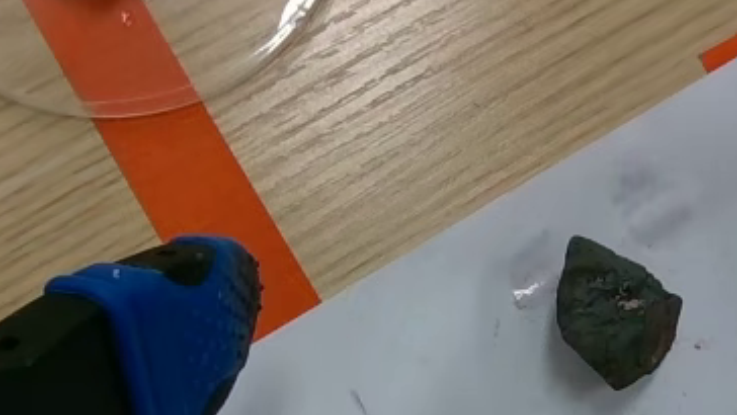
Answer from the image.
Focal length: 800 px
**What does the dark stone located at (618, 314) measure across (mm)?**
25 mm

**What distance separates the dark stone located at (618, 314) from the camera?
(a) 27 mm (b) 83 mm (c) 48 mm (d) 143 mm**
(d) 143 mm

